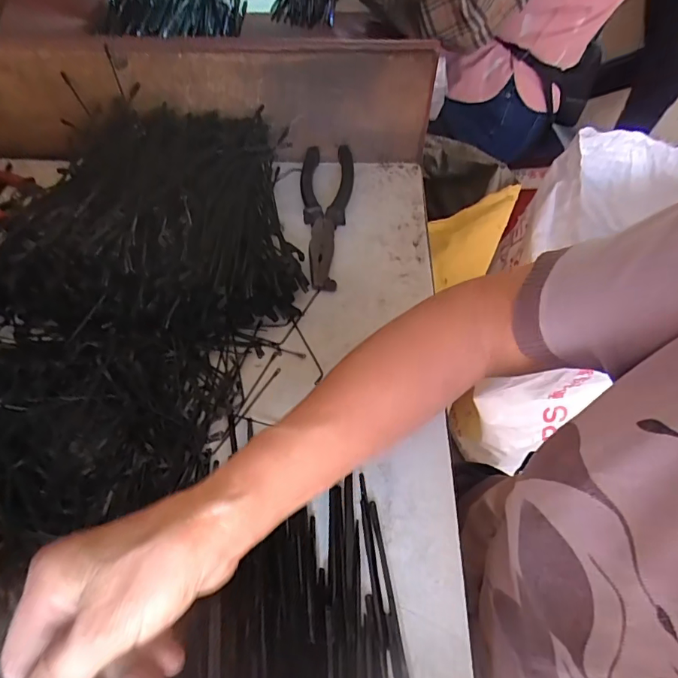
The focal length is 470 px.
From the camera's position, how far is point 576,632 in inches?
7.88

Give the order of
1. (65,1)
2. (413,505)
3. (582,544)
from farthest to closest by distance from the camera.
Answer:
(65,1), (413,505), (582,544)

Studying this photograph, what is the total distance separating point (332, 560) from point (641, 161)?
32.00 inches

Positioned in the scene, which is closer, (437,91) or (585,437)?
(585,437)

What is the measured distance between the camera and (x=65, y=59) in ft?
1.449

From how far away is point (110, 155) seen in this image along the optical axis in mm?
444

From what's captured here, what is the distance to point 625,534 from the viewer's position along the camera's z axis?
190 millimetres

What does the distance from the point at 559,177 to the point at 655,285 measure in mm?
619

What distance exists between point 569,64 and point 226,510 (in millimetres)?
884

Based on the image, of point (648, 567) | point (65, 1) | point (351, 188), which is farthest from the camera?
point (65, 1)

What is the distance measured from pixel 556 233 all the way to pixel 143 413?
64.2 cm

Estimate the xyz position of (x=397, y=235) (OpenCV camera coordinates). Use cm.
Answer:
(5.6, -9.9, 44.7)

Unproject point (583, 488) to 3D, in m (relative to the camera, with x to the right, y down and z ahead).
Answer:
(0.110, 0.067, 0.210)

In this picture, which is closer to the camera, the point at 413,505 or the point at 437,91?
the point at 413,505

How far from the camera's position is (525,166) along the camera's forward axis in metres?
0.896

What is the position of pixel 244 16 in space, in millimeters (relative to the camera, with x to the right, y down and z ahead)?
(-151, -514, 747)

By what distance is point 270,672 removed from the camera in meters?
0.246

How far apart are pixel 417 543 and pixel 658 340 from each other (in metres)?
0.179

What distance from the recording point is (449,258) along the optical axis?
604mm

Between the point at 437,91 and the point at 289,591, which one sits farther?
the point at 437,91

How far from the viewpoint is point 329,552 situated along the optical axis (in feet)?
0.949

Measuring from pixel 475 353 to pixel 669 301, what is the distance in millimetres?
107

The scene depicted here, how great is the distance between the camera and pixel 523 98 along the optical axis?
780 millimetres
